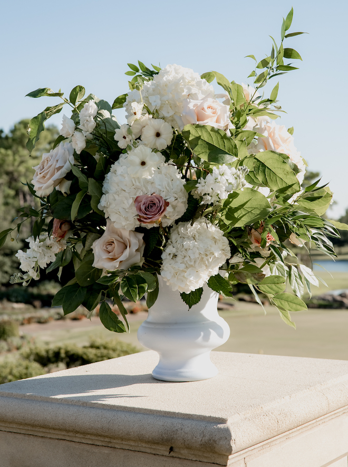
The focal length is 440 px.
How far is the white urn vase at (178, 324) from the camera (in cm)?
136.6
